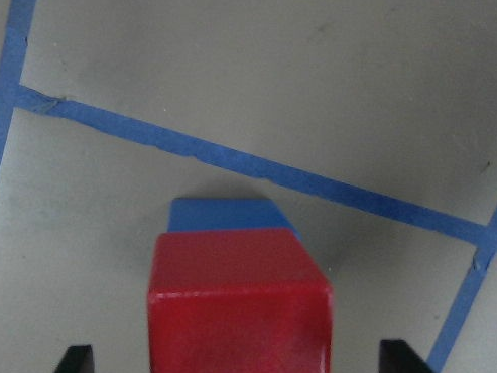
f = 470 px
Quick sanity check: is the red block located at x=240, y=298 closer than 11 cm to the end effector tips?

yep

